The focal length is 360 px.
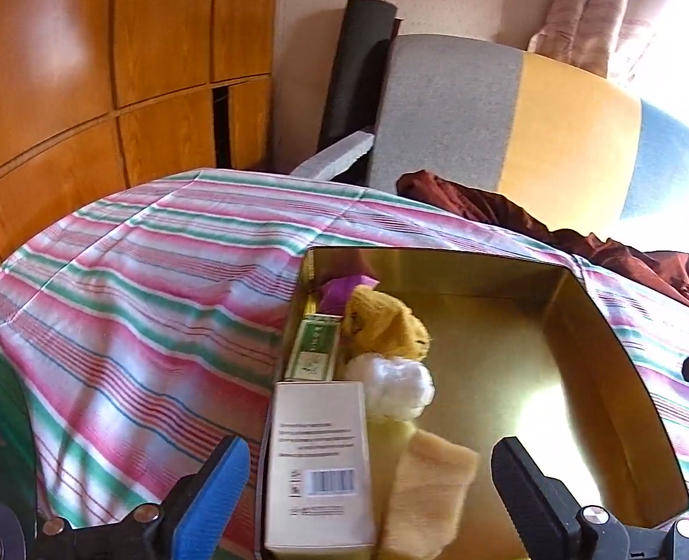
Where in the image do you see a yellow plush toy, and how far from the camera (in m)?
(383, 323), 0.254 m

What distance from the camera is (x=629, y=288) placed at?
41.2 centimetres

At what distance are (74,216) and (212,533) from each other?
2.330ft

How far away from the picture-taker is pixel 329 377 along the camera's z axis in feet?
0.770

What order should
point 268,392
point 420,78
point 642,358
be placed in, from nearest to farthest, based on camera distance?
point 268,392 → point 642,358 → point 420,78

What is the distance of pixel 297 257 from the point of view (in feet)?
1.365

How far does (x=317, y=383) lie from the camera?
0.660 ft

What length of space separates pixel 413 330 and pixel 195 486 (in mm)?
207

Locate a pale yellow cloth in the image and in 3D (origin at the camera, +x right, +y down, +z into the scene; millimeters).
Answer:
(429,498), at (38, 99, 138)

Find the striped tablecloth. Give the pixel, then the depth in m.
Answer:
(138, 329), 0.310 m

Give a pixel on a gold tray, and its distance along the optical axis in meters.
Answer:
(618, 355), 0.238 meters

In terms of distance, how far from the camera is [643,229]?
80.0 centimetres

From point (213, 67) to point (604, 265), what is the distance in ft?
3.744

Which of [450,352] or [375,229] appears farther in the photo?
[375,229]

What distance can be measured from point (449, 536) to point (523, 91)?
105.4cm

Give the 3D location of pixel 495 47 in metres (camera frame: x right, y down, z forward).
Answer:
(0.411, -0.703, 0.819)

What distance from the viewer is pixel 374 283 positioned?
0.342 metres

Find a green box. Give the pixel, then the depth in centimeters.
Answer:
[313,350], 25.6 centimeters

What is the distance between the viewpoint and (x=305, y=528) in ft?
0.432

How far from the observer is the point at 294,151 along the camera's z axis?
1.390 metres

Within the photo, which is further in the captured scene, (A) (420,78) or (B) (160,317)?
(A) (420,78)

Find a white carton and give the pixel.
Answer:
[319,463]

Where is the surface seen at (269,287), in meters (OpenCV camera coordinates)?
(-0.078, 0.006, 0.371)
